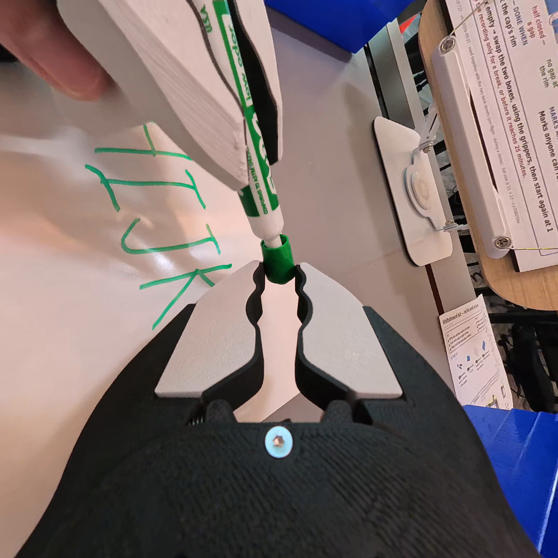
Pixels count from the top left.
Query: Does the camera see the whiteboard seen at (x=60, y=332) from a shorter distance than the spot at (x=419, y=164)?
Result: yep
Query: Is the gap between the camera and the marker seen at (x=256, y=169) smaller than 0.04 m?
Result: nope
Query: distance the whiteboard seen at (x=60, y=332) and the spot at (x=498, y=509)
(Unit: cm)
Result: Just about 16.2 cm.
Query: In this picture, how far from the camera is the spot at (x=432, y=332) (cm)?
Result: Around 33.2 cm.
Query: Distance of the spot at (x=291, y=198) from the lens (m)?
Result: It's 0.218 m away.
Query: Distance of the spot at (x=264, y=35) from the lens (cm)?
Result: 8.6 cm, roughly.
